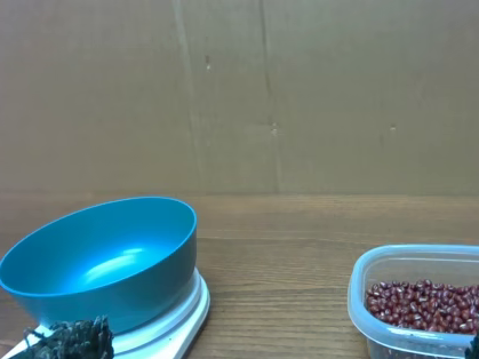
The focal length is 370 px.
The bowl at (105, 263), left or right of the fingertips, and how much (centimetres)? Roughly is fine.

Left: 20 centimeters

The bowl at (105, 263): how far in front of the fingers, along the direction the hand points (centimetres)? Roughly is fine.

26 centimeters

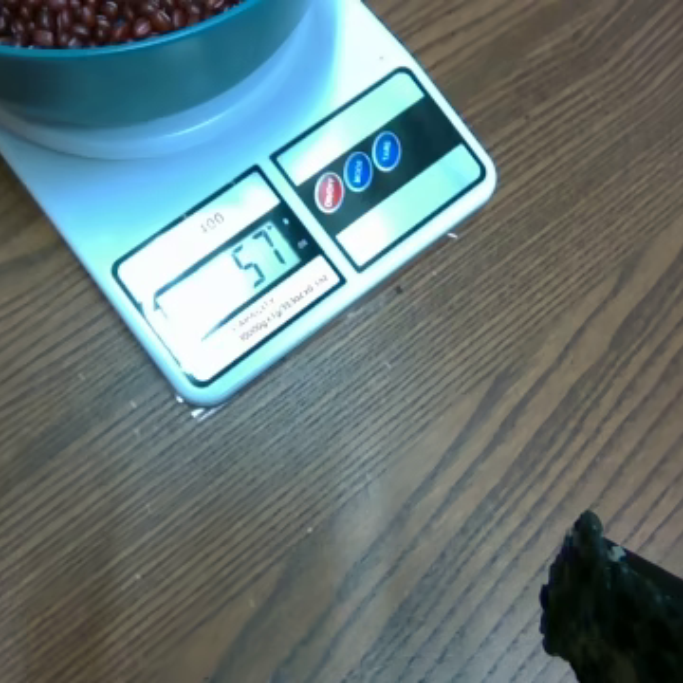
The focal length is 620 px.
The scale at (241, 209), left or right of the fingertips, and how much (centimetres)? Roughly is fine.

Left: 1 centimeter

The scale: how far in front of the fingers, along the direction the hand points (centimetres)? Roughly is fine.

16 centimeters

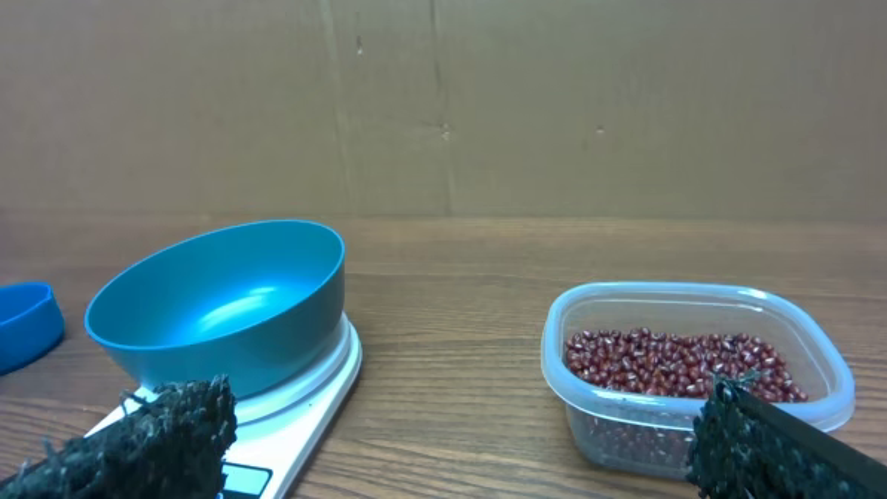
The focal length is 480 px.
The bowl at (226, 306), left or right of the fingertips, and how much (centimetres)? Roughly is fine.

Left: 20 centimeters

The scale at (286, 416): how far in front of the fingers, along the direction the hand points (centimetres)? Roughly is fine.

16 centimeters

